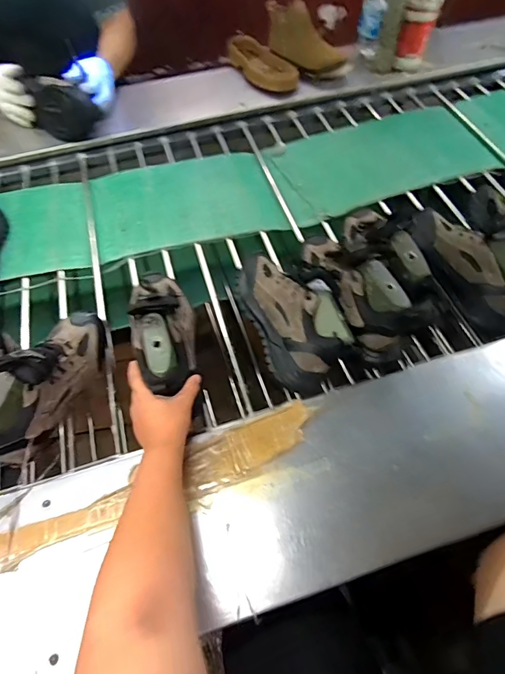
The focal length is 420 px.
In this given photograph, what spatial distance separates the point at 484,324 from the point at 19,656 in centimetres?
82.2

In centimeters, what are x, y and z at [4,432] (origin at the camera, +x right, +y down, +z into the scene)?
(-34.8, 13.5, 59.4)

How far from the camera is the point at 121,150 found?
3.654ft

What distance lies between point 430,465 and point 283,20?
1.273m

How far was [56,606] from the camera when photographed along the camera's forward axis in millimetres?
514

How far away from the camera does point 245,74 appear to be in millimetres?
1250

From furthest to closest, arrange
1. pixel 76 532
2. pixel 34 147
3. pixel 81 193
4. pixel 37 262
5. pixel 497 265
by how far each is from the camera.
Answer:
1. pixel 34 147
2. pixel 81 193
3. pixel 37 262
4. pixel 497 265
5. pixel 76 532

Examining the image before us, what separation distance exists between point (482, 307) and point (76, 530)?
730 mm

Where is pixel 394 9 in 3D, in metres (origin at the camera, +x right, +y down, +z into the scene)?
(0.384, -0.882, 1.137)

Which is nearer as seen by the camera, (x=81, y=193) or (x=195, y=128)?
(x=81, y=193)

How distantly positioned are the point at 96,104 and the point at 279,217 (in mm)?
544

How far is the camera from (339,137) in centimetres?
113.8

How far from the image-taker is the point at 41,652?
1.601 ft

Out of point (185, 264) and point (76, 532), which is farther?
point (185, 264)

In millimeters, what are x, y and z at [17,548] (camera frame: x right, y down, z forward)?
(-305, 275, 549)

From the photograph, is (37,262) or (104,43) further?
(104,43)

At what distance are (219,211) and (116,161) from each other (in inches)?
13.67

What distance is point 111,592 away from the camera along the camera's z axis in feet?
1.160

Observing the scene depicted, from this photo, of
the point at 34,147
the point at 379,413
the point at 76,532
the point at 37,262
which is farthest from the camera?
the point at 34,147

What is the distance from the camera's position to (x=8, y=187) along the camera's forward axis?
106.5 cm

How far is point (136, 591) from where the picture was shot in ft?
1.169

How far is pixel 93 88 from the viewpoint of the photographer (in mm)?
1092

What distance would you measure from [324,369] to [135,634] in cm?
43.0
